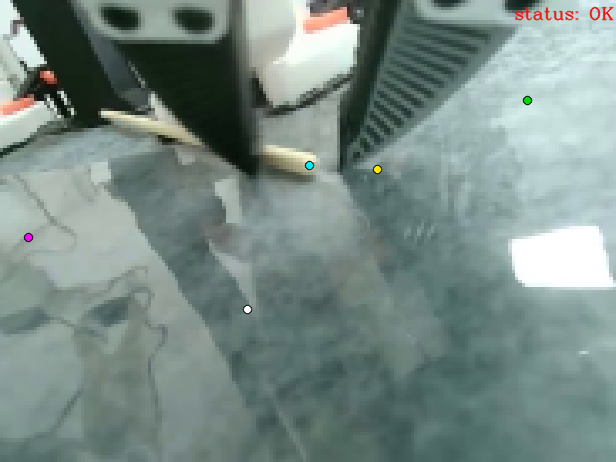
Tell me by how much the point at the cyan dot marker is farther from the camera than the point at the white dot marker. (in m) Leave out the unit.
0.047
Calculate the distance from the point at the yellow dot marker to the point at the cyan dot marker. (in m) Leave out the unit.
0.022
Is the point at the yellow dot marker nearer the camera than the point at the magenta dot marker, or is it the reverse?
point at the yellow dot marker
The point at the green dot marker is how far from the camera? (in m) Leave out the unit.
0.128
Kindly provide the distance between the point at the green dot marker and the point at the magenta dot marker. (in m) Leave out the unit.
0.163
